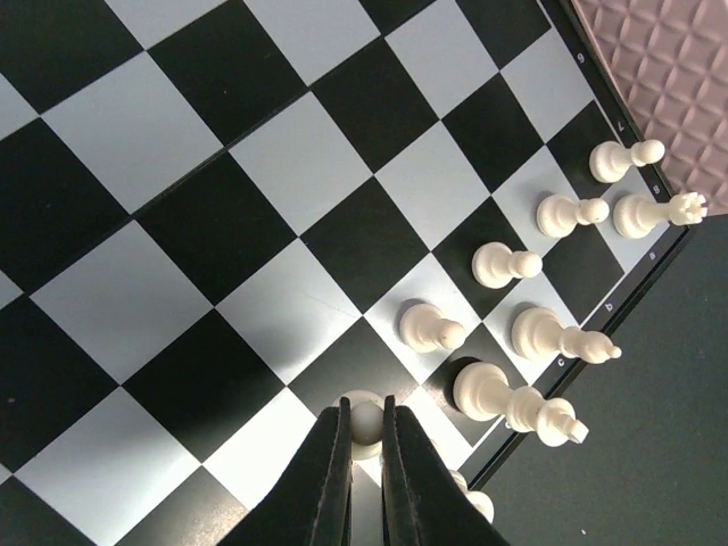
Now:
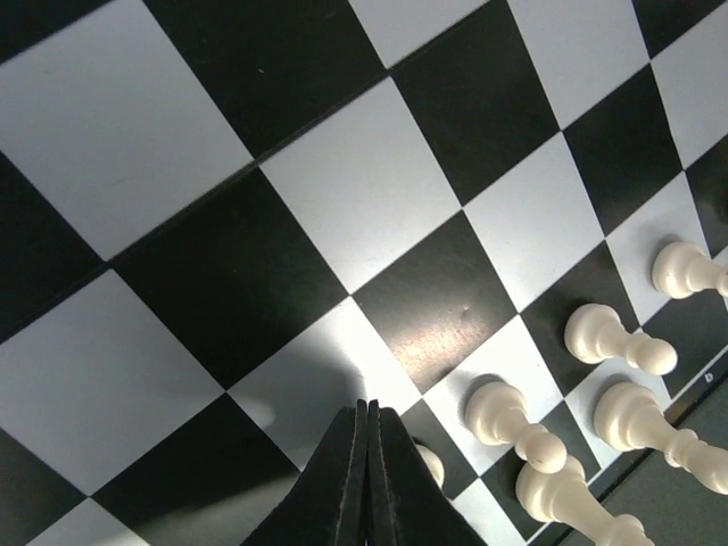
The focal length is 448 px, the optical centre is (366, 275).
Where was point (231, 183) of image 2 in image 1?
[210, 162]
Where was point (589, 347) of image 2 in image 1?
[488, 273]
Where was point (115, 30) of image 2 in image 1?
[135, 73]
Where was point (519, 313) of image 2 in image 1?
[431, 251]
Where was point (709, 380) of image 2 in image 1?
[609, 309]
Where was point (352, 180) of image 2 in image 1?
[292, 158]
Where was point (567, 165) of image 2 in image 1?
[449, 143]
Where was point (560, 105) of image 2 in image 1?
[436, 103]
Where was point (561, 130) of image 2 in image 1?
[440, 119]
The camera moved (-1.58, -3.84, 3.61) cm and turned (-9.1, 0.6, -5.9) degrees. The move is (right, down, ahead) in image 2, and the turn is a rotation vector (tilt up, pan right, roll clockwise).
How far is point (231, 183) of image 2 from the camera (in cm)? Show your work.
Same point in image 1: (210, 162)
Lens distortion: small
Without the rotation = (210, 162) rotated by (9.1, -0.6, 5.9) degrees = (212, 65)
Shift in y = 65 - 183 = -118 px
Pixels from centre = 65 - 275 = -210 px
Depth = (focal length * move down - pixels from centre * move ahead) / shift = (448 * (-3.84) - (-210) * 3.61) / (-118) = (-1720.32 - (-758.1)) / (-118) = -962.22 / (-118) = 8.2 cm
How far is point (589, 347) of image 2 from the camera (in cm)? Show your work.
Same point in image 1: (488, 273)
Lens distortion: small
Without the rotation = (488, 273) rotated by (9.1, -0.6, 5.9) degrees = (488, 214)
Shift in y = 214 - 347 = -133 px
Pixels from centre = 214 - 275 = -61 px
Depth = (focal length * move down - pixels from centre * move ahead) / shift = (448 * (-3.84) - (-61) * 3.61) / (-133) = (-1720.32 - (-220.21)) / (-133) = -1500.11 / (-133) = 11.3 cm
